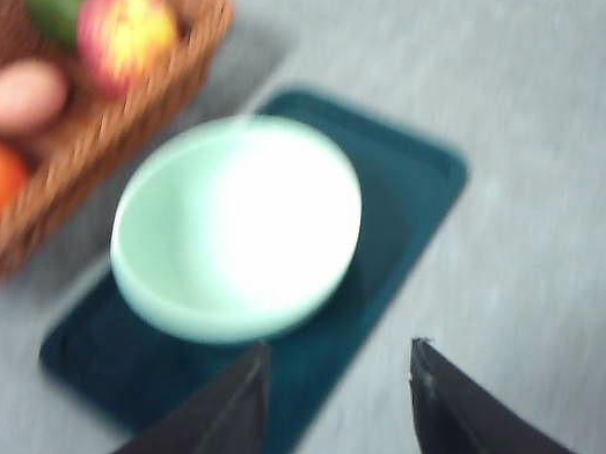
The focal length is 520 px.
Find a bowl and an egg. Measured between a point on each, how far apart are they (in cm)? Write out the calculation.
Bowl: pixel (239, 217), depth ≈ 32.9 cm
Egg: pixel (24, 95), depth ≈ 36.3 cm
Offset across the image ≈ 17.6 cm
Depth offset = 36.3 − 32.9 = 3.4 cm
Straight-line distance = √(offset across the image² + depth offset²) = √(17.6² + 3.4²) = 17.9 cm
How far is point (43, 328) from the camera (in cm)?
32.3
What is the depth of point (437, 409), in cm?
9.7
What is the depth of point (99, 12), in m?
0.345
